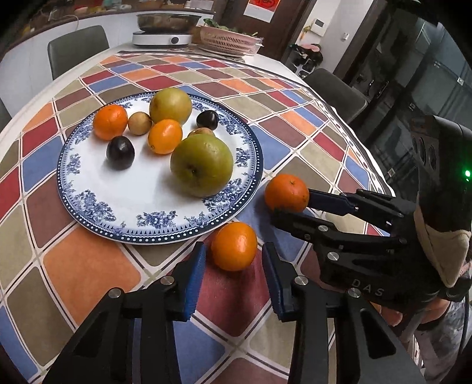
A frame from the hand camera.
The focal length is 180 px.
1. With the gripper fingers opening to 6 cm, is the small orange at (233, 247) too wide to fit between them? True or false?
false
2. Given the small orange at (233, 247), is the large orange at (110, 120) left or right of it in the image?
left
3. which way does the small orange at (233, 247) need to move to get to the blue-and-white plate at (136, 204)? left or right?
left
4. Which direction on screen, down or up, brings the large orange at (110, 120) to the blue-and-white plate at (136, 204)?
down
